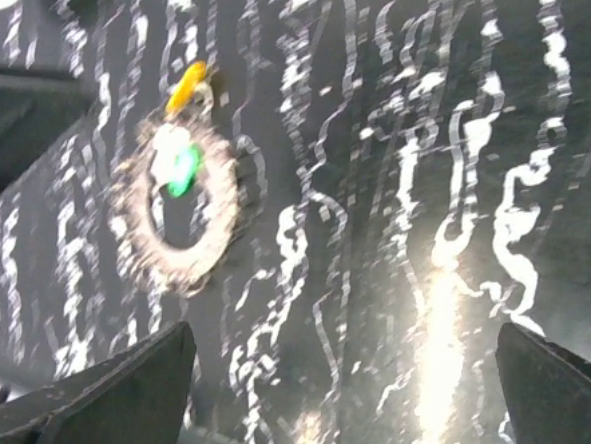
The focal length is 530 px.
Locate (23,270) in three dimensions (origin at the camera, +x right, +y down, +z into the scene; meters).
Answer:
(-0.321, 0.059, 0.651)

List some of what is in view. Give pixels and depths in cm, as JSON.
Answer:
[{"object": "green tag", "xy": [181, 170], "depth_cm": 47.9}]

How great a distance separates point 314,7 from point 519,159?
0.19 meters

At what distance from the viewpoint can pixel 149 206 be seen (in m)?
0.51

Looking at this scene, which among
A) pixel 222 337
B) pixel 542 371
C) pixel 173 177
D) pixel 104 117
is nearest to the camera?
pixel 542 371

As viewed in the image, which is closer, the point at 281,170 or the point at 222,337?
the point at 281,170

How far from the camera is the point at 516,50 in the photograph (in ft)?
1.00

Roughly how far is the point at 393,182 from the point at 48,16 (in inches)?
18.53

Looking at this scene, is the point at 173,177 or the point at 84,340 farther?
the point at 84,340

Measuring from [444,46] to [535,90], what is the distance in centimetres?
6.7

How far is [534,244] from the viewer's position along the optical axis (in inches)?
11.64

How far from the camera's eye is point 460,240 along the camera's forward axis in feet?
1.06

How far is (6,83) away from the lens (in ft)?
0.95

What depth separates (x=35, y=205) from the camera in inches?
25.04

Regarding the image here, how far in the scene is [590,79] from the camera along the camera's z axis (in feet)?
0.92

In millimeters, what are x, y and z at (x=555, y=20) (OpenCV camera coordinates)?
(149, -115, 293)

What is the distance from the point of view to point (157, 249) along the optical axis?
0.50 metres

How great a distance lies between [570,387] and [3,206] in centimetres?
72.0
